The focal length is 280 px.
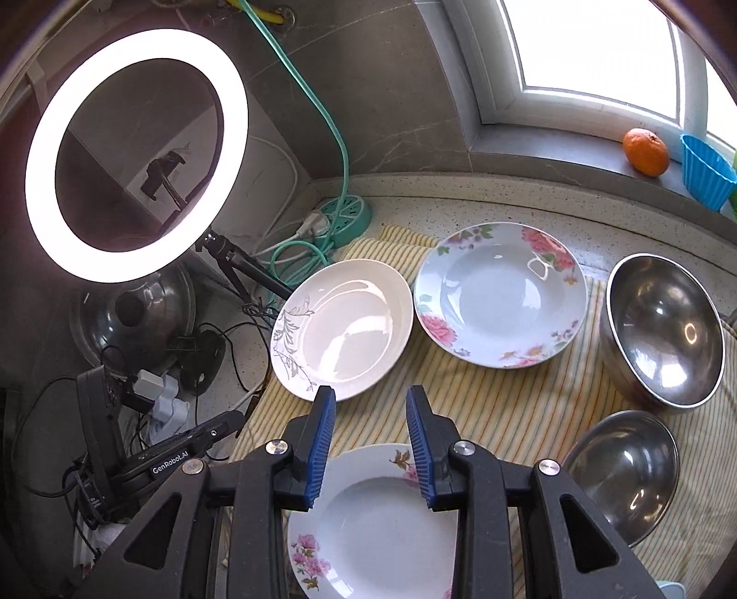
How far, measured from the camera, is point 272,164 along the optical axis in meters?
0.481

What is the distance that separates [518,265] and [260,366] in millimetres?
388

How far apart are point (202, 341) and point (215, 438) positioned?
359mm

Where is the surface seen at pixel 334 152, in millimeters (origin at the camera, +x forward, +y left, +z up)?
(476, 68, 320)

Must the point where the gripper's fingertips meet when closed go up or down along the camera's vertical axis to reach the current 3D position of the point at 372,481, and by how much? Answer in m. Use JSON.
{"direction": "down", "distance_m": 0.105}

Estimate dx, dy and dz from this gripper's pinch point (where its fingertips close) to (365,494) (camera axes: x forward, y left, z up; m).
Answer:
(0.095, 0.005, -0.121)

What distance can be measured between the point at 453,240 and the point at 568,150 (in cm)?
25.2

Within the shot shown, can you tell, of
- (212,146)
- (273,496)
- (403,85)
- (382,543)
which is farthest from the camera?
(403,85)

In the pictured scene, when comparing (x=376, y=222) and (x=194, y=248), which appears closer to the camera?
(x=194, y=248)

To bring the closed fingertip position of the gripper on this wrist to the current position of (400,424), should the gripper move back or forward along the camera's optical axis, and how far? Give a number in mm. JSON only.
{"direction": "forward", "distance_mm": 135}

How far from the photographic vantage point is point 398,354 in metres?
0.262

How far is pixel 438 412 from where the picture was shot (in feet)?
0.834

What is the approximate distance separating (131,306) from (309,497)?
0.594m

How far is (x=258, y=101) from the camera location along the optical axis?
15.59 inches

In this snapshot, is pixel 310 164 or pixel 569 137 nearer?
pixel 569 137

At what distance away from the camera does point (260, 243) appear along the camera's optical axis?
1.636 feet

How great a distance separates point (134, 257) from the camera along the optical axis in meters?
0.208

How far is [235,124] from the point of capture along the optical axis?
0.761 ft

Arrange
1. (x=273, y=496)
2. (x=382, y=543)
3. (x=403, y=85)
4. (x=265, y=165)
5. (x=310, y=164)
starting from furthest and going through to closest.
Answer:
(x=310, y=164) > (x=265, y=165) > (x=403, y=85) > (x=382, y=543) > (x=273, y=496)

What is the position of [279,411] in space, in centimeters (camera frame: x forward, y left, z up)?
(32.5, 11.0, -11.1)

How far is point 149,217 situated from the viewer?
23.6 cm

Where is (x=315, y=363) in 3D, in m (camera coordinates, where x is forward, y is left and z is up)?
(0.330, 0.063, -0.051)

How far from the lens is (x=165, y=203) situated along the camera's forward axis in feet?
0.800

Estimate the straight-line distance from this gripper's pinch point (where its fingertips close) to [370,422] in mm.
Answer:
163

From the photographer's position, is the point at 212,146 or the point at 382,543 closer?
the point at 382,543

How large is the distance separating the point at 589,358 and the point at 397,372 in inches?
7.88

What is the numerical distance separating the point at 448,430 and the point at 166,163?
1.354 feet
